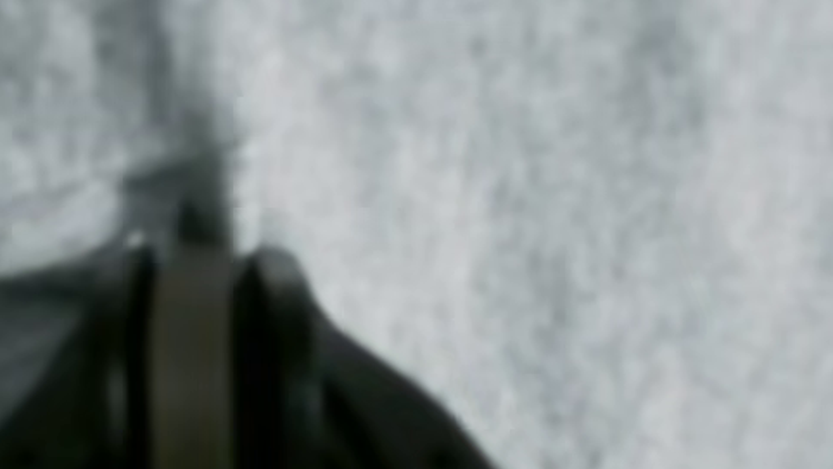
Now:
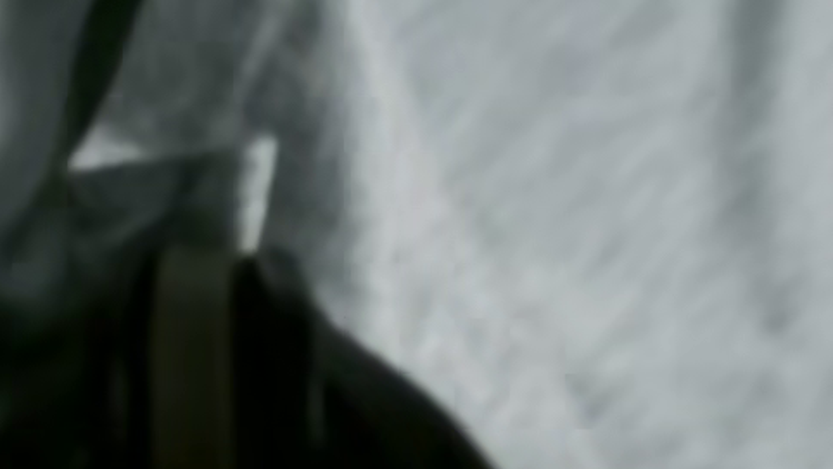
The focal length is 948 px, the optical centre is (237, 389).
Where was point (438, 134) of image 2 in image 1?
out of view
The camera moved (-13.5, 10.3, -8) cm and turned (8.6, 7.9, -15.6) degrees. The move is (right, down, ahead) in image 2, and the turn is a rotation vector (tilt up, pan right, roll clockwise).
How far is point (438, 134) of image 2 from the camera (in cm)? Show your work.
In image 1: out of view, so can't triangulate
Depth by eye ≈ 18.3 cm
